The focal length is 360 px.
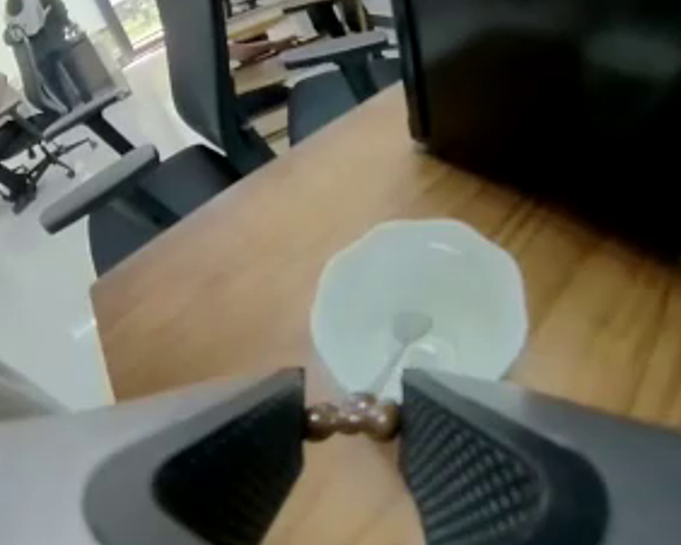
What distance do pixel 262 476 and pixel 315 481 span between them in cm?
14.1

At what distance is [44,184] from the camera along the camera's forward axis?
2.584 m

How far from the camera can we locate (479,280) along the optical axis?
18.7 centimetres

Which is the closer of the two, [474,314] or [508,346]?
[508,346]

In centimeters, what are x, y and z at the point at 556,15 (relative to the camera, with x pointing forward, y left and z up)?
(16.4, -13.3, 15.1)

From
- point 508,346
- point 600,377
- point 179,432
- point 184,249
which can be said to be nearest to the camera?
point 179,432

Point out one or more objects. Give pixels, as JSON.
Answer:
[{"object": "spoon", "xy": [390, 370]}, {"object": "cup", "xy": [418, 297]}]

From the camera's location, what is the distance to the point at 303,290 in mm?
306

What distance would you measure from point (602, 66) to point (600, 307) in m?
0.164

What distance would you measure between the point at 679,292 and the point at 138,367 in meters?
0.435

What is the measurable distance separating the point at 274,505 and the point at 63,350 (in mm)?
1896

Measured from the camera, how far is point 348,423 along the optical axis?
0.390ft

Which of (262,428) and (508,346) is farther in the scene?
(508,346)

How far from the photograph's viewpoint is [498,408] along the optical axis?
0.085 metres

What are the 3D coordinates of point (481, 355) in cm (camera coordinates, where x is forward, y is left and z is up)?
(16.5, -6.5, -4.0)

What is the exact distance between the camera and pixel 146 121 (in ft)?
8.669

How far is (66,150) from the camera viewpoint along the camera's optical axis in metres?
2.632

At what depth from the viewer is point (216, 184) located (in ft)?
3.058
